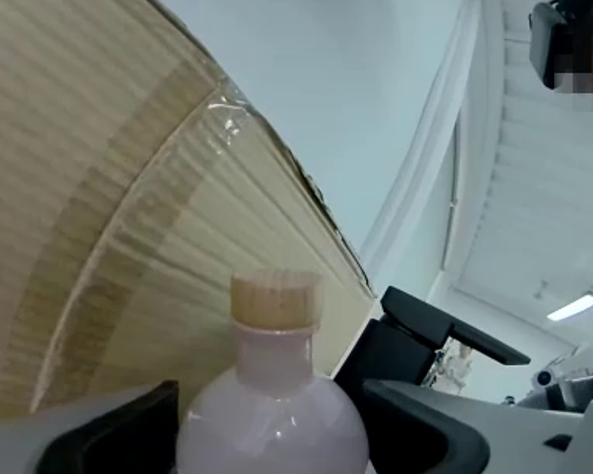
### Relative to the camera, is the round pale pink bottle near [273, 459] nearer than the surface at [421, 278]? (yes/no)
Yes

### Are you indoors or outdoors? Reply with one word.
Indoors

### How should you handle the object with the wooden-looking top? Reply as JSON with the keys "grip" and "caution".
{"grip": "close gently and evenly around the rounded body", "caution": "the smooth surface may slip and the material may be breakable, so avoid squeezing hard or knocking it"}

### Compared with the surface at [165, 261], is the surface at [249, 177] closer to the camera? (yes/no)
No

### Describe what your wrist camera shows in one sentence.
A round pale pink bottle with a wooden-looking stopper sits between my black gripper fingers, next to a taped cardboard surface in a white room.

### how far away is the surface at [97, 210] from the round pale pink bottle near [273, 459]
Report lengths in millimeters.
About 111 millimeters, straight-line.

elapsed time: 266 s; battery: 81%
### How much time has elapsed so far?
So far, 266 seconds have elapsed.

